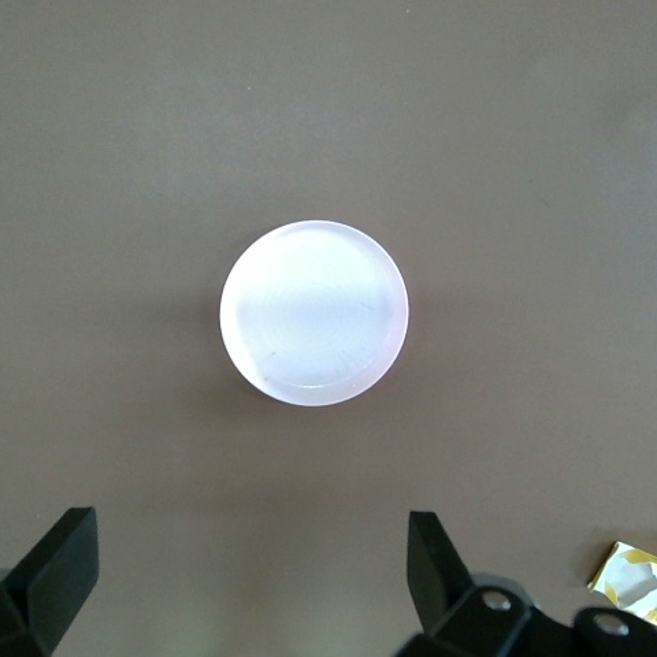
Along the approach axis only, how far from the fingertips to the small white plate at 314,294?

About 14.8 inches

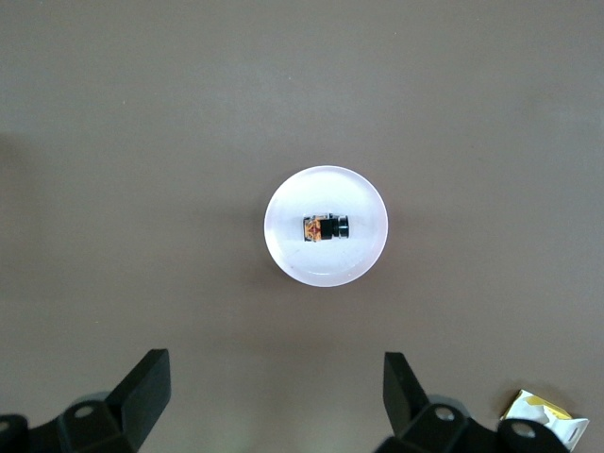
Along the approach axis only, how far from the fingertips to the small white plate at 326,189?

About 15.6 inches

